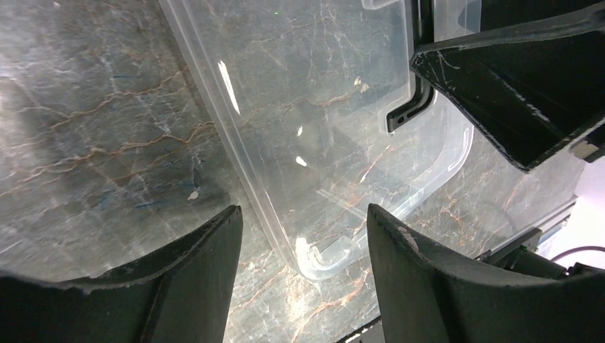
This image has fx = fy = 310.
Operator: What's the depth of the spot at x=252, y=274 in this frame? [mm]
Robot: 179 millimeters
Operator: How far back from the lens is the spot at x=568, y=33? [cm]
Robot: 11.1 centimeters
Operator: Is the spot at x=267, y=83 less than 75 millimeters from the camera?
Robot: nope
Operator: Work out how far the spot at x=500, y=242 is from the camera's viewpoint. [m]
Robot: 0.435 meters
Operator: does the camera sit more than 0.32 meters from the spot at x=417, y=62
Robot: nope
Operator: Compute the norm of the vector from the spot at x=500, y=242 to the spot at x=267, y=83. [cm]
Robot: 43.6 centimeters
